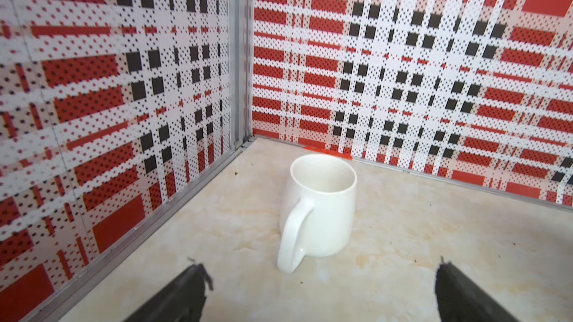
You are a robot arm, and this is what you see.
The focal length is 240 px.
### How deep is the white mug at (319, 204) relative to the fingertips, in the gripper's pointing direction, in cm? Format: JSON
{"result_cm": 13.3}

